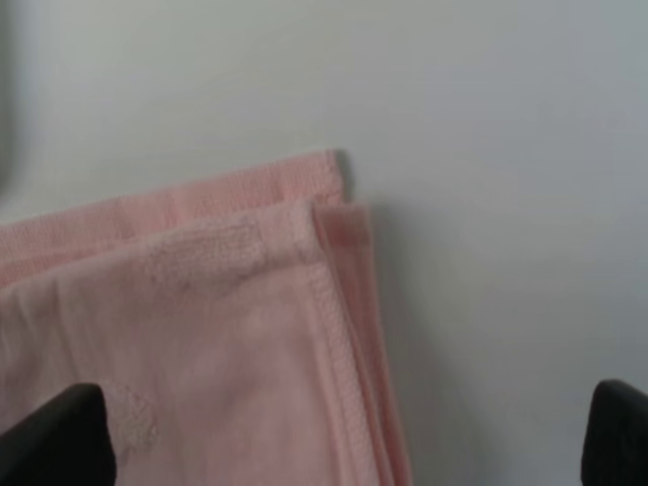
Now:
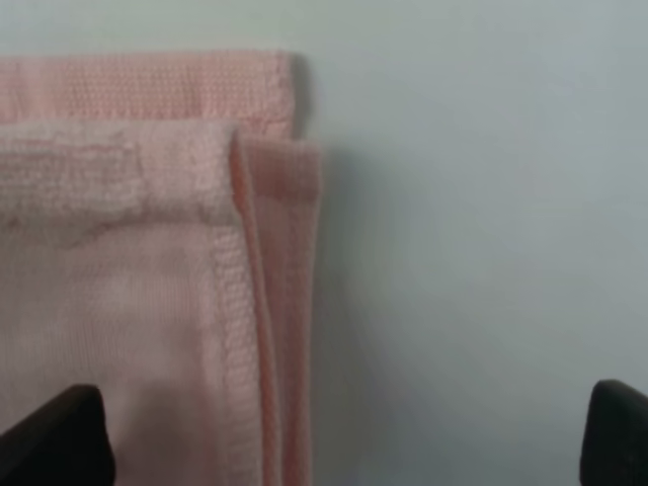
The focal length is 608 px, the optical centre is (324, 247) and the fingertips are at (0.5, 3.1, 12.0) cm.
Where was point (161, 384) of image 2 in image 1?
[291, 380]
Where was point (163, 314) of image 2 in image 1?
[285, 331]
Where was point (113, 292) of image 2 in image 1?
[252, 322]
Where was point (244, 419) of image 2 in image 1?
[350, 392]
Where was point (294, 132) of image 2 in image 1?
[345, 198]
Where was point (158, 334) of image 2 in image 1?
[284, 346]
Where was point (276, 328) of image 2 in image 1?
[359, 334]
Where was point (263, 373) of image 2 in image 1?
[357, 361]
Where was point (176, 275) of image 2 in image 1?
[290, 303]
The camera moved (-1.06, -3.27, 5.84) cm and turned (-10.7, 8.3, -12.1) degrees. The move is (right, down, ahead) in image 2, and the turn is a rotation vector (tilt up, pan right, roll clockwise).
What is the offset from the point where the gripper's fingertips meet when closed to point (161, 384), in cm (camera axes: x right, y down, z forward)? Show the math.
Match in image 1: (291, 380)
Lens distortion: small
Corrected for the turn = (291, 380) rotated by (10.7, -8.3, 12.1) degrees = (188, 247)
Disparity in y = 247 - 384 = -137 px
Pixels from centre = 247 - 247 = 0 px
Depth = (focal length · move down - pixels from centre · move ahead) / disparity = (608 · (-3.27) - 0 · 5.84) / (-137) = (-1988.16 - 0) / (-137) = -1988.16 / (-137) = 14.5 cm
Right of the camera = (x - centre x) · depth / focal length = (161 - 324) · 14.5 / 608 = -3.9 cm
Down from the camera = (y - centre y) · depth / focal length = (384 - 247) · 14.5 / 608 = 3.3 cm
Offset = (right, down, depth) - fingertips = (-3.9, 3.3, 14.5) - (0.5, 3.1, 12.0) = (-4.4, 0.2, 2.5) cm
Between the fingers? no
